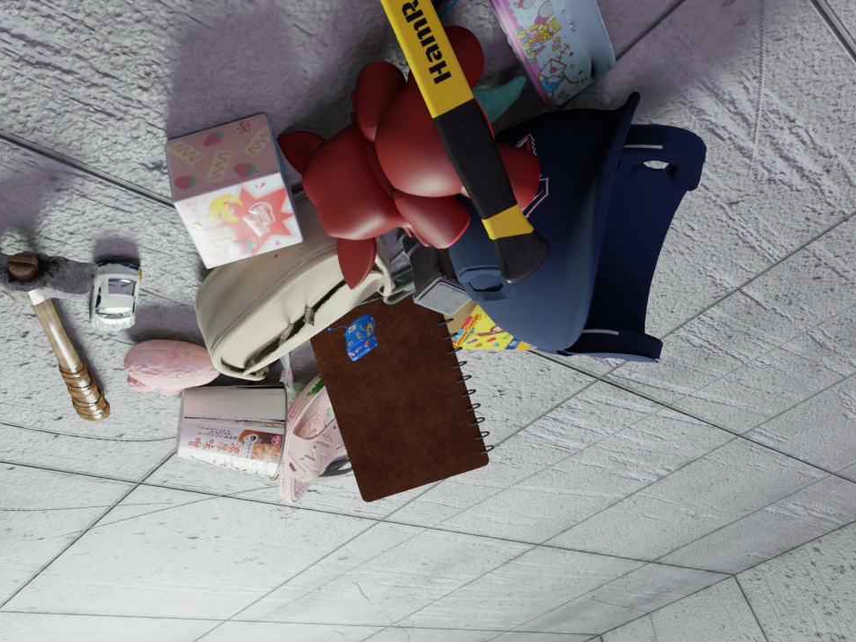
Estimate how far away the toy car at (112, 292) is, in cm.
84.1
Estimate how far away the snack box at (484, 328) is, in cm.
101.2
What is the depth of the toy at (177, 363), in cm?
94.7
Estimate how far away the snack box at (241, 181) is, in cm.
72.6
